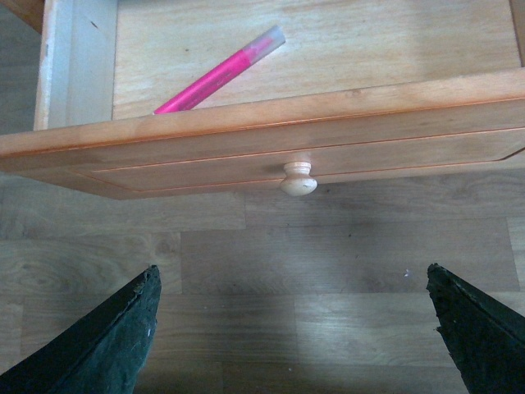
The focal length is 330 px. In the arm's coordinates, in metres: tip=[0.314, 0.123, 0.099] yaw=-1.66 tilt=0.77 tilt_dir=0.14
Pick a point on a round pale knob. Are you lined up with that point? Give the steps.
Round pale knob: pixel (298, 178)
Where the gripper would land, going straight down: (326, 275)
Gap right in the picture ≈ -0.007 m
Gap up in the picture ≈ 0.061 m
Picture right, in the arm's axes = (cos(yaw), sin(yaw)) = (cos(-1.66), sin(-1.66)) = (-0.089, -0.996)
Picture up, in the arm's axes = (-sin(yaw), cos(yaw)) = (0.996, -0.089)
Move = gap right × picture right + gap up × picture up = -0.007 × (-0.089, -0.996) + 0.061 × (0.996, -0.089) = (0.061, 0.002) m
Goal = tip + move = (0.314, 0.123) + (0.061, 0.002) = (0.375, 0.125) m
Distance to move = √(0.061² + 0.002²) = 0.061 m
Lined up (within 0.02 m)? 0.061 ≥ 0.02, so no
